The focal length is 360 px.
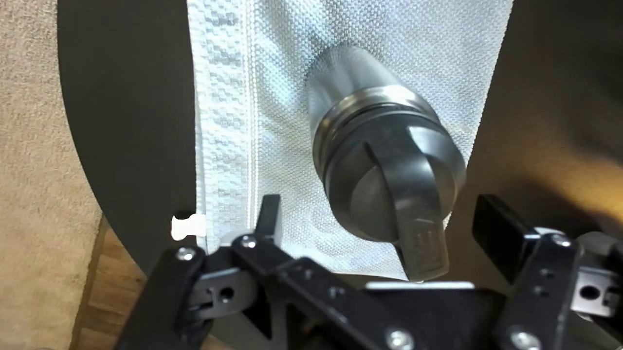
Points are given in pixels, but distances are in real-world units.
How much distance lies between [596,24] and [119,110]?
1.781 ft

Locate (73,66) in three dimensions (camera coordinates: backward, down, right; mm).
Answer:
(-396, -121, -266)

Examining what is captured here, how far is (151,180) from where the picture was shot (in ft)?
1.514

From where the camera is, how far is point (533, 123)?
438 mm

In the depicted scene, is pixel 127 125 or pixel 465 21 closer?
pixel 465 21

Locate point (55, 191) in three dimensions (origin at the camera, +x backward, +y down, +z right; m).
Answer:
(-1.339, 0.058, -0.966)

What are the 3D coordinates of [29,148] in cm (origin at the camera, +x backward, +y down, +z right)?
(-126.1, -9.6, -100.2)

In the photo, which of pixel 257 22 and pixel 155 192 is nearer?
pixel 257 22

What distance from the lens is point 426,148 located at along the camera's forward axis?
0.161 m

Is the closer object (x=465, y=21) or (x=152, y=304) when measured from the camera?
(x=152, y=304)

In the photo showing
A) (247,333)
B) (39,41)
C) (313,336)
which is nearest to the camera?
(313,336)

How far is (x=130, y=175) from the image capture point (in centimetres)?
45.7

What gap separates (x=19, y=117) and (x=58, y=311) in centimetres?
95.1

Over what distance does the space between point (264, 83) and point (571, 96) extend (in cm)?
36.1

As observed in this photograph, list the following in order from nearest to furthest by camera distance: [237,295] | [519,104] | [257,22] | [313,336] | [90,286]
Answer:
[313,336] < [237,295] < [257,22] < [519,104] < [90,286]

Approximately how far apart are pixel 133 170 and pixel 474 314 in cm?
45.8

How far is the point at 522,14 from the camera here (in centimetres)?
38.0

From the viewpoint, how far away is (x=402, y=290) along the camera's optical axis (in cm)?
9.6

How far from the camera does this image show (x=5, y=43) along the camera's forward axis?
109.8 centimetres

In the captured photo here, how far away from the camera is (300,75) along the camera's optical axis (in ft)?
1.267

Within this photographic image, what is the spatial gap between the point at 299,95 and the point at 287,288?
1.087ft

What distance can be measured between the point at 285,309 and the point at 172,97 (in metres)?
0.374

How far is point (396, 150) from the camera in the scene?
0.153 meters
